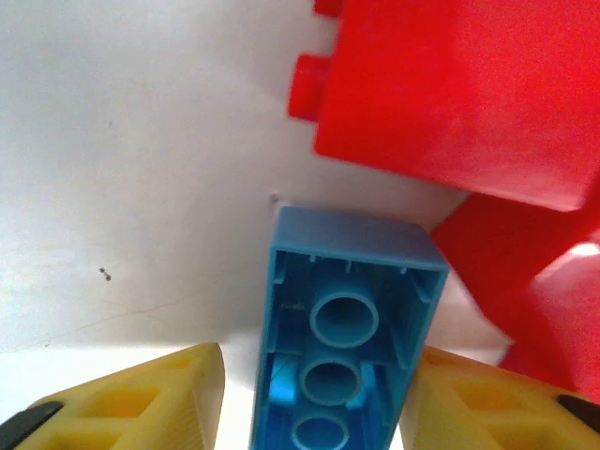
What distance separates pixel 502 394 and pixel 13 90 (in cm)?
11.7

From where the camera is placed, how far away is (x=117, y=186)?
8.6cm

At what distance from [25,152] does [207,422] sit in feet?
0.24

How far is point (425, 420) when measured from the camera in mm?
69

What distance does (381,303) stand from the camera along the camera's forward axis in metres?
0.08

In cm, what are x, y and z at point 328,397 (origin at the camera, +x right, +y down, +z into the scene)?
(0.6, 3.7, 7.9)

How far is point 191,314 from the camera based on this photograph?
99 millimetres

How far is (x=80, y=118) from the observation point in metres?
0.08

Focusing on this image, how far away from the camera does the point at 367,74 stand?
0.151 feet

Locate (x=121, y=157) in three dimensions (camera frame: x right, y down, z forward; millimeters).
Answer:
(-41, -15, 83)

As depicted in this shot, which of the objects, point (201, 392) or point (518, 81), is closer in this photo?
point (518, 81)

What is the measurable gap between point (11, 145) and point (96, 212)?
0.90 inches

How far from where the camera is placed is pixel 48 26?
0.07m

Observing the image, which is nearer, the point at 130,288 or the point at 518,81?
the point at 518,81

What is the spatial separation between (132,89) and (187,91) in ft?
0.04

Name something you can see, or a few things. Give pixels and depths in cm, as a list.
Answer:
- blue brick (347, 320): 7.5 cm
- counter (142, 187): 8.6 cm

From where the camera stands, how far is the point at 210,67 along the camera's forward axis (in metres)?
0.07

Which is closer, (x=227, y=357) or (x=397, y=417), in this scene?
(x=397, y=417)
